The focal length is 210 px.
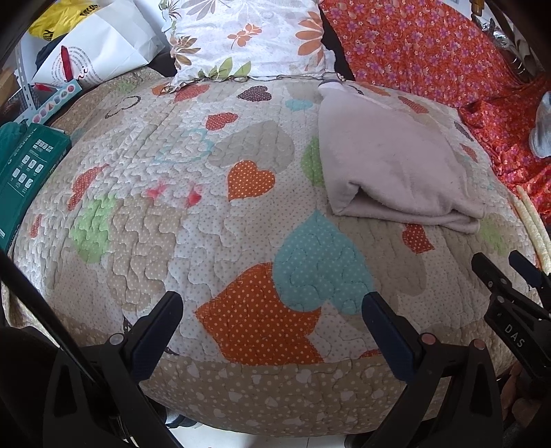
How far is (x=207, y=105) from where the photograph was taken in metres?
0.35

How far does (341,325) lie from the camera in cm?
14.6

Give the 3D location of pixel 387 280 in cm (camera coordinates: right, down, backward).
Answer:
(9.8, 4.2, -16.0)

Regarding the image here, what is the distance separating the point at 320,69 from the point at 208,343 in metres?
0.59

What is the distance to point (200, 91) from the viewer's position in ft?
1.26

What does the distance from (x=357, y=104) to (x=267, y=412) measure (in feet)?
1.19

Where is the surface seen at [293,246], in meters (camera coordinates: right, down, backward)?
(0.018, 0.013, -0.181)

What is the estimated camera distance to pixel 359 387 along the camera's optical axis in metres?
0.12

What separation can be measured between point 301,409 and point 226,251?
0.487ft

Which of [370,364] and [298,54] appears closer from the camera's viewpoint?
[370,364]

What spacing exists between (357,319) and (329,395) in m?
0.07

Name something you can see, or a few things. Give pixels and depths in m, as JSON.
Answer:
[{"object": "heart-patterned quilt", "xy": [172, 224], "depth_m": 0.193}]

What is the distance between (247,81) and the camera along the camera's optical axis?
1.324 ft

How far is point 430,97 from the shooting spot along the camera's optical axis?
443 millimetres

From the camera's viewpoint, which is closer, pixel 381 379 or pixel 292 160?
pixel 381 379

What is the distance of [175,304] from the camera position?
0.316ft

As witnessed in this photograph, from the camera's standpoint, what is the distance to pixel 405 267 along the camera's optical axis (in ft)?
0.54

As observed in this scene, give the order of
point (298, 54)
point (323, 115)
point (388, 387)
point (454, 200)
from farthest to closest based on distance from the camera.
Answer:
point (298, 54), point (323, 115), point (454, 200), point (388, 387)
